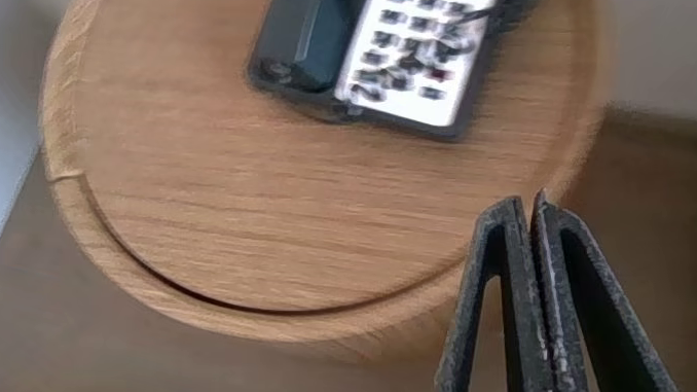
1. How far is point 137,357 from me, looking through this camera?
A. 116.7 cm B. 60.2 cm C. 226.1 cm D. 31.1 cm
A
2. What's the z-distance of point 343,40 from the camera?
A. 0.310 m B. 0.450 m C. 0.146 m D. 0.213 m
B
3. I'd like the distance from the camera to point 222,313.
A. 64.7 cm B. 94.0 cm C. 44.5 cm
C
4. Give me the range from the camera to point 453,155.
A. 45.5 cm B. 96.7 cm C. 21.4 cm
A
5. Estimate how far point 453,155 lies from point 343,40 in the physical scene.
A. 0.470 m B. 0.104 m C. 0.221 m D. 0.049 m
B
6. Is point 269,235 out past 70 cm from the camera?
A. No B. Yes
A
